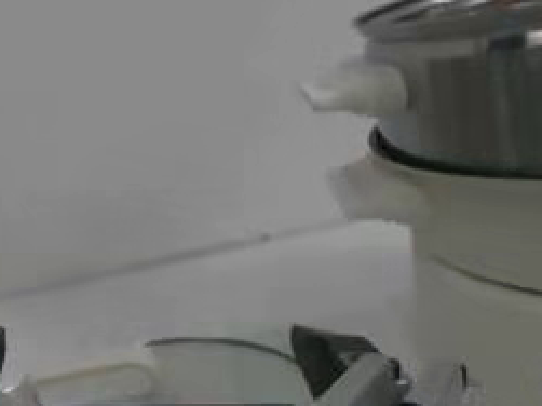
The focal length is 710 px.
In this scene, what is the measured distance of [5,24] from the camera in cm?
68.1

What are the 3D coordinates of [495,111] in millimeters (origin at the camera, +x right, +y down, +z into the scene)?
(93, -39, 331)

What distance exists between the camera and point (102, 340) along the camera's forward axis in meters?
0.60

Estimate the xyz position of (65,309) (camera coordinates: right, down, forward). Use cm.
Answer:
(-20.1, 10.6, 68.1)

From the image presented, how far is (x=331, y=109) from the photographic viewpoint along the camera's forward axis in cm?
38.0

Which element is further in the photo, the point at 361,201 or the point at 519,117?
the point at 361,201

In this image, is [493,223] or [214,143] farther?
[214,143]

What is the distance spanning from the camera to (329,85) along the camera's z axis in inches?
15.06

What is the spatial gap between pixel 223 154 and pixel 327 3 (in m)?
0.18

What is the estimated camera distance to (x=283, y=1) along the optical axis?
0.71 meters

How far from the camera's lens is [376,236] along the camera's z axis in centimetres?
71.5

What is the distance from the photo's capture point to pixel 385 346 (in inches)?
20.39

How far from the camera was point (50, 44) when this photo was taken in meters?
0.69

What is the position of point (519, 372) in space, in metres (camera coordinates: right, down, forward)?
(0.113, 0.079, 0.372)

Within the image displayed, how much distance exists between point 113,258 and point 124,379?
34.1 cm

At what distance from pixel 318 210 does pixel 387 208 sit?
0.37m

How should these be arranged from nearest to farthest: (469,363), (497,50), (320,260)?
(497,50), (469,363), (320,260)

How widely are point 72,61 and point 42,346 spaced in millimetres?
287

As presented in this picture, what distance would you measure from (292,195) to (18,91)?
11.94 inches

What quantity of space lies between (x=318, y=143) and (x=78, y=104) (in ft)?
0.81

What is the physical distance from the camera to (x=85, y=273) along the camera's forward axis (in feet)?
2.48

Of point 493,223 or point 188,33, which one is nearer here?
point 493,223

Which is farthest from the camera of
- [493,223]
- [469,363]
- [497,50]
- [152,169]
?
[152,169]
